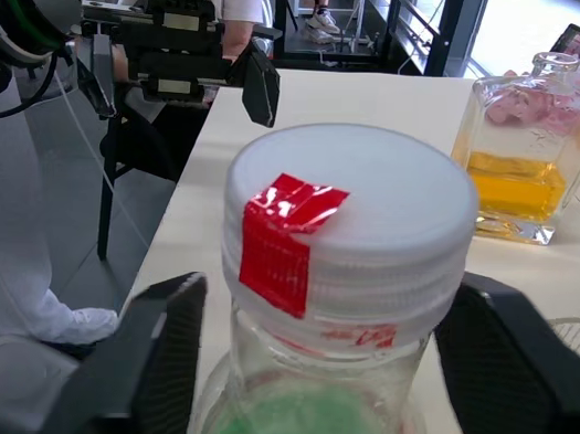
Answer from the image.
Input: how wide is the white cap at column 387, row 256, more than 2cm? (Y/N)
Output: Y
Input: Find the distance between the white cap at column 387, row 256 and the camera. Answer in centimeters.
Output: Somewhere near 6.0cm.
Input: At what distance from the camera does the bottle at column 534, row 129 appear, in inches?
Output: Depth: 12.7in.
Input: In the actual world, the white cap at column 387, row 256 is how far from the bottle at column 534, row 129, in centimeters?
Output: Around 33.1cm.
